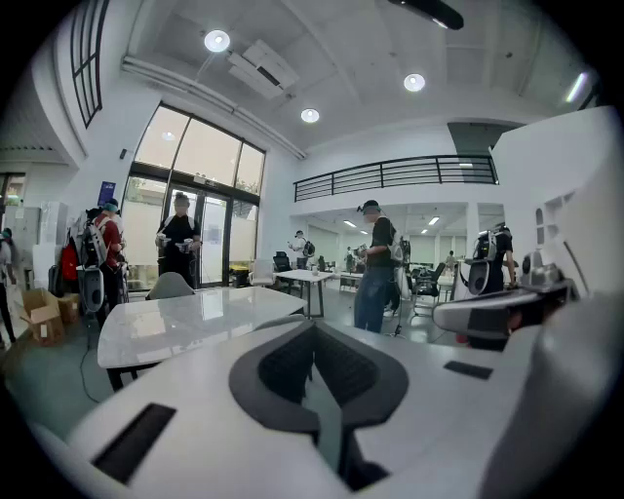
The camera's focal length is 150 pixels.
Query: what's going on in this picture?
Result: a fisheye view from a gripper shows a bright, high-ceilinged workspace with white tables and several people standing around, some wearing backpack-like gear.
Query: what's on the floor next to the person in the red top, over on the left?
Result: an open cardboard box
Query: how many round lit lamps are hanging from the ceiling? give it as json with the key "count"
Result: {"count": 3}
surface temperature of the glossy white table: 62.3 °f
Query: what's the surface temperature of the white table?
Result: 62.3 °f
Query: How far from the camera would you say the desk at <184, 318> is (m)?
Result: Seen from the camera, the desk at <184, 318> lies at a depth of 0.60m.
